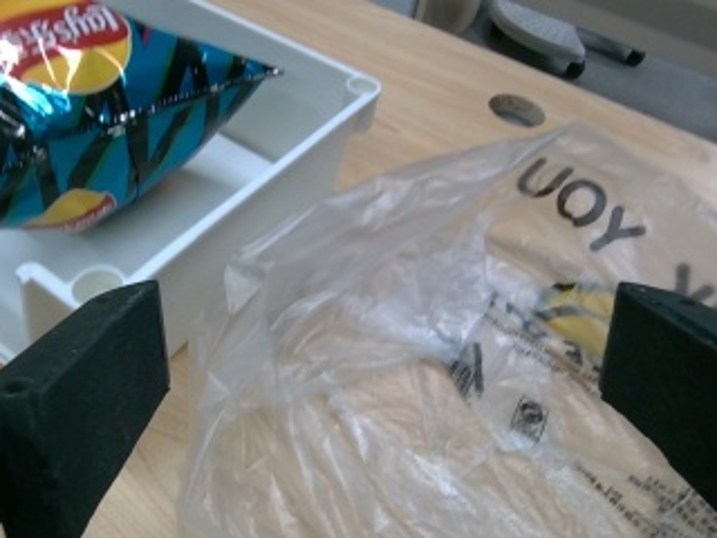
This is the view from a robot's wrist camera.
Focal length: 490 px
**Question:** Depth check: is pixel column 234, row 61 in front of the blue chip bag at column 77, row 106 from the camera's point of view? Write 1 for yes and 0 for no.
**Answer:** 0

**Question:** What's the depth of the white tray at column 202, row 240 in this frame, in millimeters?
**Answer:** 187 millimeters

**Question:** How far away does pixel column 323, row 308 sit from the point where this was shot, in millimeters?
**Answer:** 226 millimeters

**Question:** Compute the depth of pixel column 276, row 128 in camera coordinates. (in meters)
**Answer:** 0.313 meters

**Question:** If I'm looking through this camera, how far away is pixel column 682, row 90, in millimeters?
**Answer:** 1860 millimeters

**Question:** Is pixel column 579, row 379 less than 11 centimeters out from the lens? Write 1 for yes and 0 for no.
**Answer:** 0

